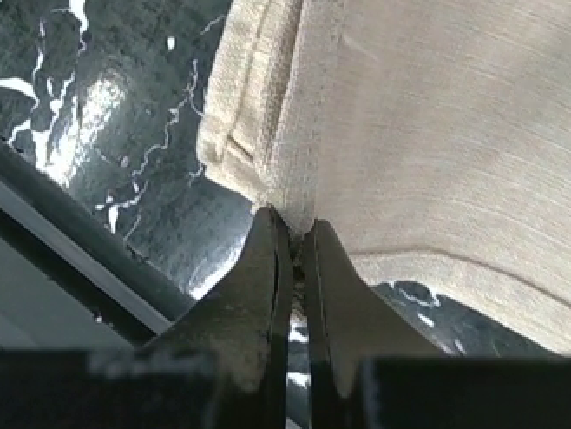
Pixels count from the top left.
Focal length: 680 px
- Figure out the depth difference between the point at (58, 330) and the closer point at (415, 153)
- 0.107 m.
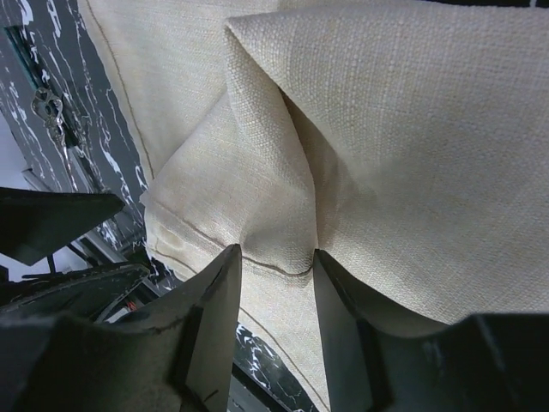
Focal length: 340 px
- Figure out the depth difference between the point at (141, 81) and the closer point at (345, 184)
- 0.062 m.
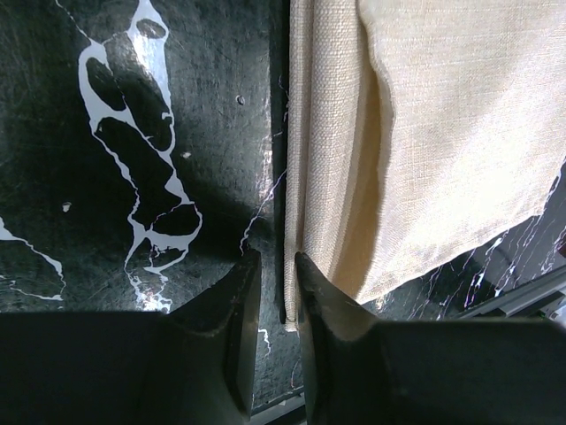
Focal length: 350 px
- Figure out the depth difference between the point at (325, 200) and the closer point at (390, 397)
- 0.110 m.
